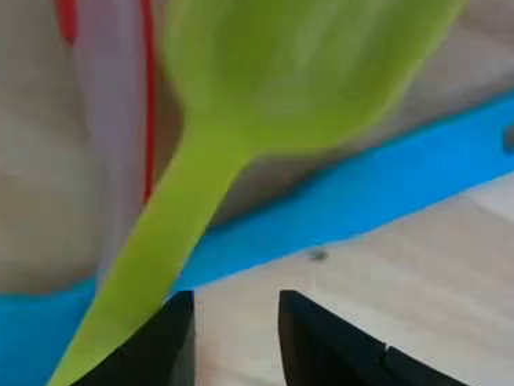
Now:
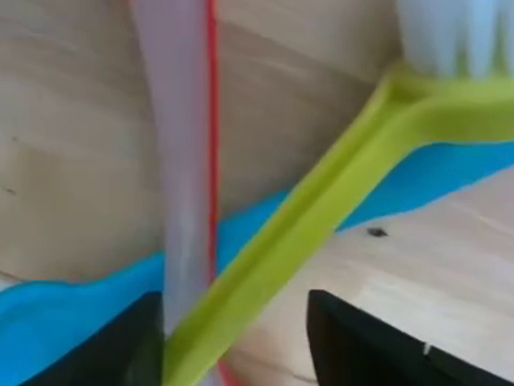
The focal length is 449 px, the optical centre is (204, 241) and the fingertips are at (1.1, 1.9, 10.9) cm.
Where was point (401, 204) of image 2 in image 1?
[338, 232]
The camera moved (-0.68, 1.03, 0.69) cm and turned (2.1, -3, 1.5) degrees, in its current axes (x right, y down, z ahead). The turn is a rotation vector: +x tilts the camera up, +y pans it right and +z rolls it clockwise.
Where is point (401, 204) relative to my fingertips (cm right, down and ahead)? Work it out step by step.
Match in image 1: (338, 232)
Lens distortion: small
With the camera's turn undone = (338, 232) rotated by (-2.1, 3, -1.5) degrees = (364, 245)
Shift in y = 245 - 204 = 41 px
Pixels from centre = 245 - 241 = 4 px
Depth = (focal length · move down - pixels from centre · move ahead) / shift = (449 · 1.03 - 4 · 0.69) / 41 = (462.47 - 2.76) / 41 = 459.71 / 41 = 11.2 cm
Right of the camera = (x - centre x) · depth / focal length = (401 - 204) · 11.2 / 449 = 4.9 cm
Down from the camera = (y - centre y) · depth / focal length = (204 - 241) · 11.2 / 449 = -0.9 cm
From the fingertips = (right, down, depth) - fingertips = (4.9, -0.9, 11.2) - (1.1, 1.9, 10.9) = (3.8, -2.8, 0.3) cm
If I closed now, would that point be between the fingertips? no
